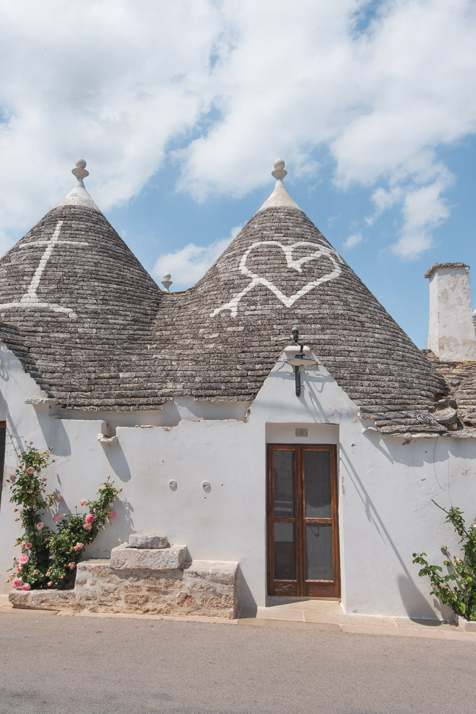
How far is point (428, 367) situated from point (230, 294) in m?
3.83

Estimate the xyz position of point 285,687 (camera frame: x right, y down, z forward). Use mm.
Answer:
(412, 2872, 4152)

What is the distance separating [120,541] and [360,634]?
3.23 m

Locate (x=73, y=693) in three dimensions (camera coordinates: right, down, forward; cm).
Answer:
(-135, 277, 392)

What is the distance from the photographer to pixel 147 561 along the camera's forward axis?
581cm

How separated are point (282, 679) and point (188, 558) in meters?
2.27

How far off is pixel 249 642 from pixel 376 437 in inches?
113

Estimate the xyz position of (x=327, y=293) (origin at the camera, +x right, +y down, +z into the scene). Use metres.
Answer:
(1.64, -1.17, 8.73)

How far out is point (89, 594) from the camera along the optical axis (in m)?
5.96

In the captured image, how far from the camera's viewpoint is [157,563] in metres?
5.80

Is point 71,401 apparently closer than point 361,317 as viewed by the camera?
Yes

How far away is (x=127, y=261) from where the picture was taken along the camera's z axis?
11.1 m

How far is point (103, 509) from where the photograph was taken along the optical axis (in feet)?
21.1

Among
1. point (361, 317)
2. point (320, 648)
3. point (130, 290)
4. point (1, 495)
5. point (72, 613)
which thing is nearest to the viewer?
point (320, 648)

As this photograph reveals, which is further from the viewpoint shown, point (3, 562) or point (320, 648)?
point (3, 562)

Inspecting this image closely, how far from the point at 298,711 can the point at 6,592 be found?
470 cm

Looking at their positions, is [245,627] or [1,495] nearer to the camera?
[245,627]

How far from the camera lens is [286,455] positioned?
682 centimetres

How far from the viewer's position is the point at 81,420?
6871 millimetres

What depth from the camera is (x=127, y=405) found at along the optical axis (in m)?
6.89

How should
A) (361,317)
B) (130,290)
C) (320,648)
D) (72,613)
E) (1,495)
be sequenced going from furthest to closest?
(130,290)
(361,317)
(1,495)
(72,613)
(320,648)

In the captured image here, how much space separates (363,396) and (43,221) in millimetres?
8448

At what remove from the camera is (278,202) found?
35.4 feet
